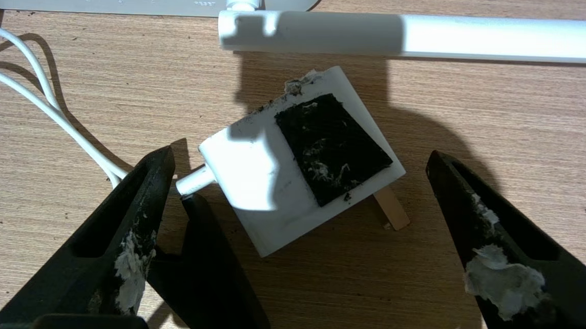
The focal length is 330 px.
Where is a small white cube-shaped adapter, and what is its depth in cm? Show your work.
Location: (251, 163)
Opposite edges: (228, 199), (370, 114)
Size in pixels = √((370 - 228)² + (199 - 114)²) = 165 px
Real size ≈ 5.2 cm
Distance from the camera = focal length · real size / size in pixels = 330 · 5.2 / 165 = 10.4 cm
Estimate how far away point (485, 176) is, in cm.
13.0
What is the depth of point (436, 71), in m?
0.135
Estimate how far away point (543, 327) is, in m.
0.052
